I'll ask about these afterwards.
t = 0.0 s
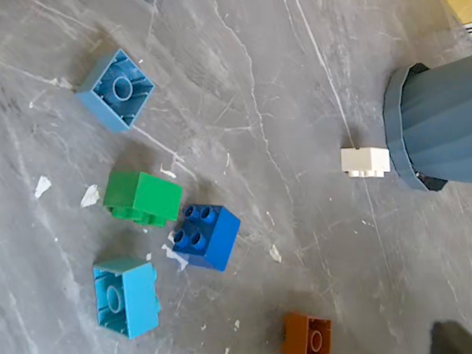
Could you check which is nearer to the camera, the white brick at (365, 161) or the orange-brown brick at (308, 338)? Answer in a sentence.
It's the orange-brown brick.
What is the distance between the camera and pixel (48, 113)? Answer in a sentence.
Its depth is about 25.7 cm.
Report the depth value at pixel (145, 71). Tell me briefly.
Roughly 30.3 cm from the viewpoint.
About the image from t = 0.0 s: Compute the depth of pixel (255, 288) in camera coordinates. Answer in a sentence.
It's roughly 37.8 cm from the lens.
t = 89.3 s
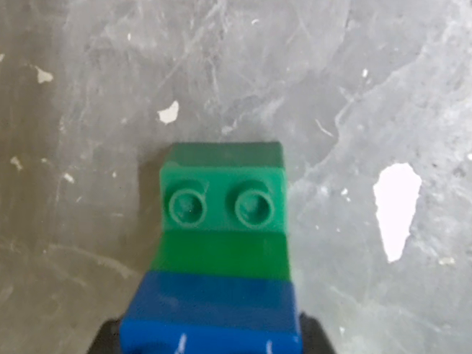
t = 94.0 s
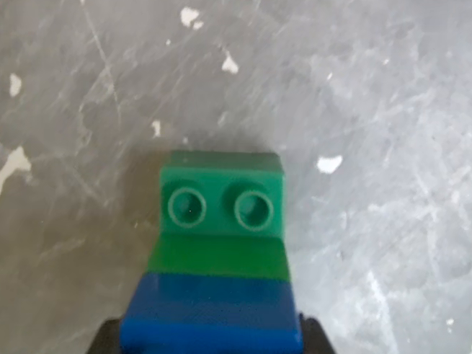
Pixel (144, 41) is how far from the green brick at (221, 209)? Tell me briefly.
roughly 5.0 cm
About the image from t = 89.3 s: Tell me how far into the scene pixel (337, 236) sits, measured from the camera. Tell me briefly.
Maybe 14.6 cm.
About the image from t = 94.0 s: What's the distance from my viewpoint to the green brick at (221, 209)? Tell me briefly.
Maybe 12.1 cm.
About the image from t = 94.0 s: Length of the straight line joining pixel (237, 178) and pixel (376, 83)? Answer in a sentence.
I get 4.8 cm.
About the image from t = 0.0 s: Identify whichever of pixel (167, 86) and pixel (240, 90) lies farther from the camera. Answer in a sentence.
The more distant is pixel (240, 90).
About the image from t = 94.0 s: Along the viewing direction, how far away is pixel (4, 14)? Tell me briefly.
13.1 cm.
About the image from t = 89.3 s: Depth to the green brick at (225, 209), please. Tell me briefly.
About 12.0 cm.
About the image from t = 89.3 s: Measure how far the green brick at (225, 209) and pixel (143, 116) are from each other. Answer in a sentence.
My estimate is 3.7 cm.
